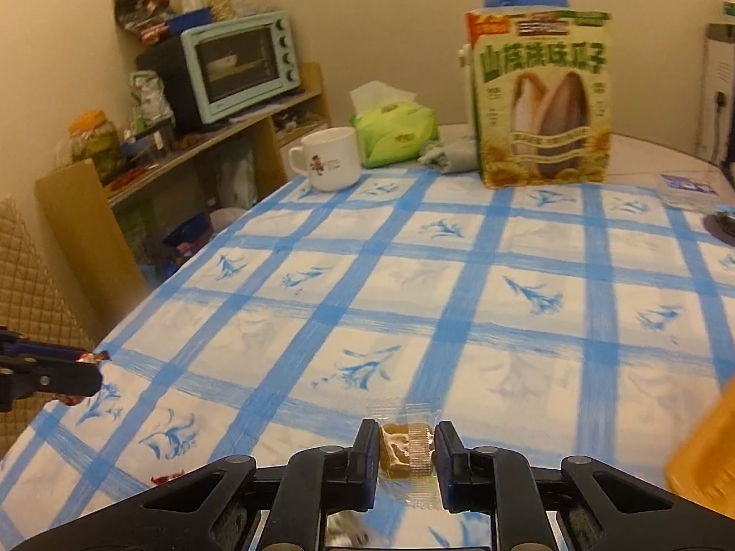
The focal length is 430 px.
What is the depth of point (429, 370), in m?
0.314
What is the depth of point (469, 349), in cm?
32.4
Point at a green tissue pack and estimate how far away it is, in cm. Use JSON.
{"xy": [394, 132], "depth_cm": 63.7}
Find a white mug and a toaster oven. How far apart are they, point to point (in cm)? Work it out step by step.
White mug: at (328, 158), depth ≈ 56.8 cm
Toaster oven: at (240, 65), depth ≈ 104.2 cm
Offset across the image ≈ 68.6 cm
Depth offset = 104.2 − 56.8 = 47.4 cm
Total distance = √(offset across the image² + depth offset²) = √(68.6² + 47.4²) = 83.4 cm
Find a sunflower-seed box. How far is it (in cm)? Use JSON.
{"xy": [543, 99], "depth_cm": 46.3}
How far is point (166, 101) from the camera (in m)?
0.939
